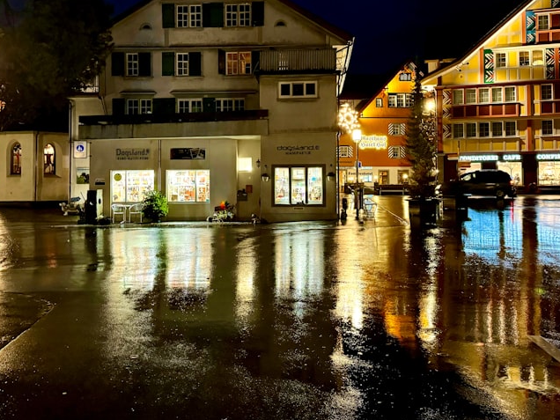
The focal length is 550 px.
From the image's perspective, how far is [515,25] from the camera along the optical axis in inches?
1885

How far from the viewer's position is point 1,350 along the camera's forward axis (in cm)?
644

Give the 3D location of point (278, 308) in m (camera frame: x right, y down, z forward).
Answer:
(-0.03, 1.52, 8.72)

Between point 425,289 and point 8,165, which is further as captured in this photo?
point 8,165

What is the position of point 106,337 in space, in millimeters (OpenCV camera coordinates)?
(-2201, 1607, 6990)

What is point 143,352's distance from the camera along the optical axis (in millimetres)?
6397

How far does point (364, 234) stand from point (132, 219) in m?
12.8

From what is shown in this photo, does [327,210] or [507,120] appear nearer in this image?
[327,210]

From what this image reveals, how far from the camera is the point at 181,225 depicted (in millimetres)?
25073

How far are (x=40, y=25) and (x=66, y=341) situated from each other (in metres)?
13.9

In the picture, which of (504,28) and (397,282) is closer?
(397,282)

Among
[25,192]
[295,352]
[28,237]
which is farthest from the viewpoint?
[25,192]

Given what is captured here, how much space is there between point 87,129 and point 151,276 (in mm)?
18951

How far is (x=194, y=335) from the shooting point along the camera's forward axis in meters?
7.11

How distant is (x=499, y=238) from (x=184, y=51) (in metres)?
19.8

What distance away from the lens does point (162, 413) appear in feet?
15.5

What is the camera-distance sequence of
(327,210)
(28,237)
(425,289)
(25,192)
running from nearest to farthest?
(425,289) → (28,237) → (327,210) → (25,192)

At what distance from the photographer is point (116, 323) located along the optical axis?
7697 millimetres

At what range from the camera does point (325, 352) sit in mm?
6534

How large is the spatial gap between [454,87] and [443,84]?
45.0 inches

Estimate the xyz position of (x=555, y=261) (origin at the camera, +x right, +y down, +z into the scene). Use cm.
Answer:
(664, 121, 1390)

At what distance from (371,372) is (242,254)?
9427 millimetres

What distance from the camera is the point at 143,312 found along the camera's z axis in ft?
27.5
